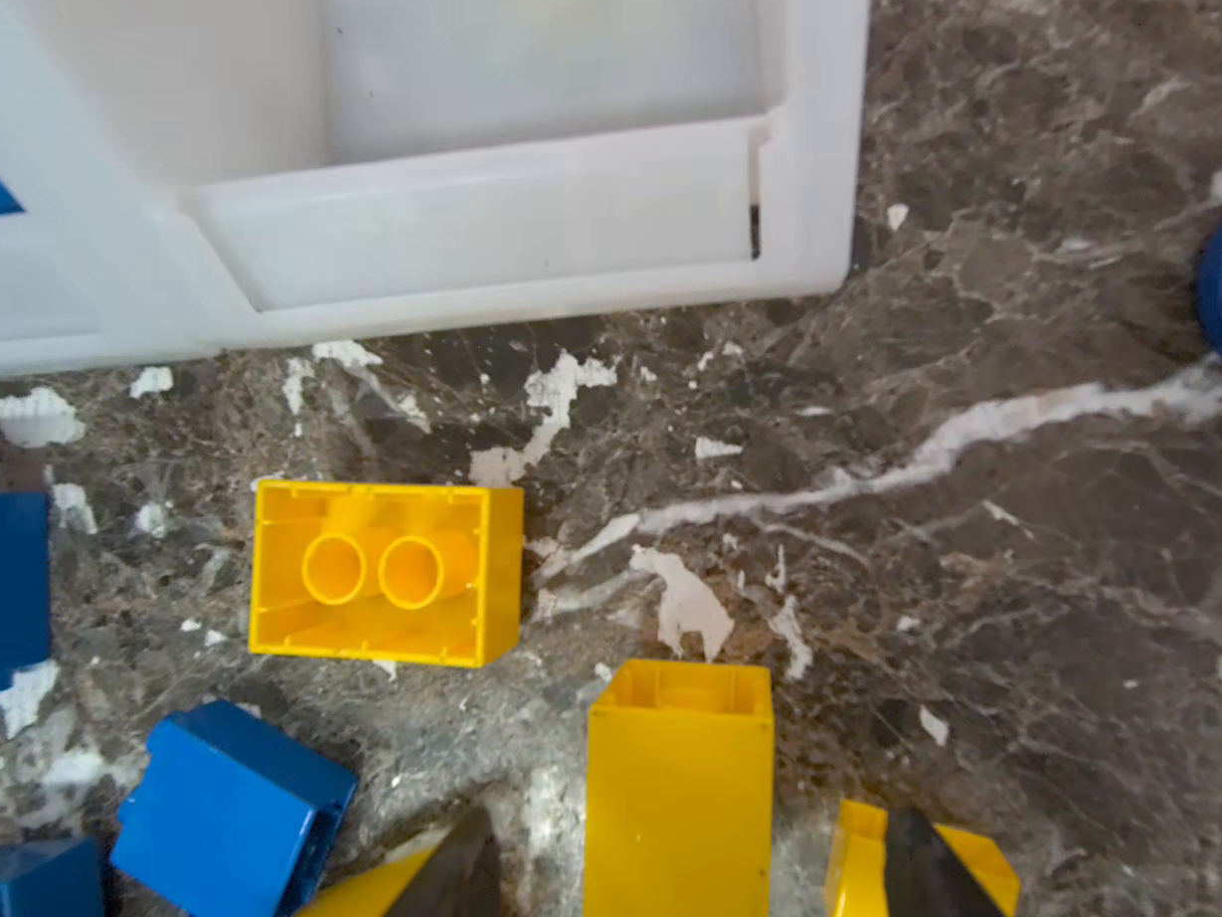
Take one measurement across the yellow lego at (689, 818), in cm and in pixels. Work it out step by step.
Real size: about 3.2 cm
Edge pixels: (587, 815), (771, 821)
Size in pixels = sqrt((771 - 587)^2 + (821 - 815)^2) = 184 px
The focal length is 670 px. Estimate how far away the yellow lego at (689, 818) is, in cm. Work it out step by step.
Distance = focal length * real size / size in pixels = 670 * 3.2 / 184 = 11.7 cm
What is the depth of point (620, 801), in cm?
11.7
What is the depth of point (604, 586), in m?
0.148
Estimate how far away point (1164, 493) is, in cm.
13.6
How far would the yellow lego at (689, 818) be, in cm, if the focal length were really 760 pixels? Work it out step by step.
Distance = focal length * real size / size in pixels = 760 * 3.2 / 184 = 13.2 cm
